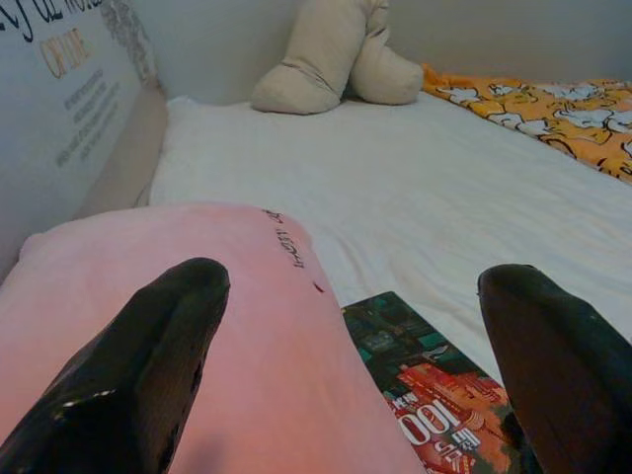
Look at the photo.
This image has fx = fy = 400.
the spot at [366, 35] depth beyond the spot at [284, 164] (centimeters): 31.4
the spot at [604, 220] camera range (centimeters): 60.3
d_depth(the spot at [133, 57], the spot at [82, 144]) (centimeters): 40.0
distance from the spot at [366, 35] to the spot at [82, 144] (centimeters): 84.3
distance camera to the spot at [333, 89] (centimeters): 108.0
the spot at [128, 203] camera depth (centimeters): 57.9
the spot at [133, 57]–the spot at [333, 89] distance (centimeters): 49.2
